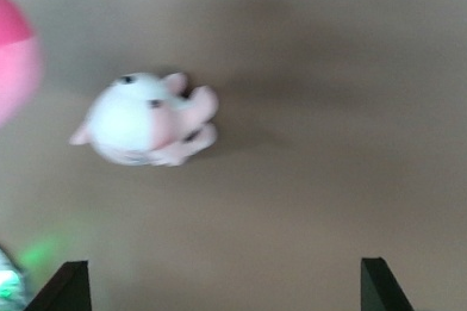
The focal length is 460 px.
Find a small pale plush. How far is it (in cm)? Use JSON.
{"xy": [141, 122], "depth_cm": 53.7}
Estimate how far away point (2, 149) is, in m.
0.943
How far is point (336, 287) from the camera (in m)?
0.660
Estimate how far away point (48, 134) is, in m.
0.858
